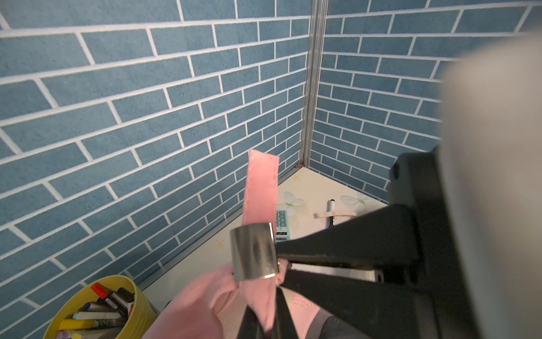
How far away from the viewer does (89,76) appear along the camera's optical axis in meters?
0.282

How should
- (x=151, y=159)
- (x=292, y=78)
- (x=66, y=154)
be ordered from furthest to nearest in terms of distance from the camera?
(x=292, y=78)
(x=151, y=159)
(x=66, y=154)

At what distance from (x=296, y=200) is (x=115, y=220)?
0.494 m

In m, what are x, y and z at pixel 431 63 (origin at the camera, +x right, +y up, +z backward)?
(0.403, 0.267, -0.458)

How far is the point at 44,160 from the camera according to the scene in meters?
0.284

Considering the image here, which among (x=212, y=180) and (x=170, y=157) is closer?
(x=170, y=157)

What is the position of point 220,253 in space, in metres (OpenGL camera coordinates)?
(-0.120, -0.183, -0.515)

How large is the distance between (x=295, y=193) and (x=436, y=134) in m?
0.423

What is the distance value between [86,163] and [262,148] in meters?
0.440

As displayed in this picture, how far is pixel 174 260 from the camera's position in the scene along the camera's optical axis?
0.508 metres

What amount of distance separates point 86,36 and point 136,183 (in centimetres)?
23.1

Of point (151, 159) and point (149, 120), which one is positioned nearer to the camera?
point (149, 120)

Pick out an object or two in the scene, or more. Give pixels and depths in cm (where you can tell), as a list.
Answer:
- pen (330, 209): 61.9 cm
- strap (261, 181)

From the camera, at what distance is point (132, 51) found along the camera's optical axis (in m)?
0.307

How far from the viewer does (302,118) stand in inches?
29.40

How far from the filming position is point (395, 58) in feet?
1.645

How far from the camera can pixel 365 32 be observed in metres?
0.520

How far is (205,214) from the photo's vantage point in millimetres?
566
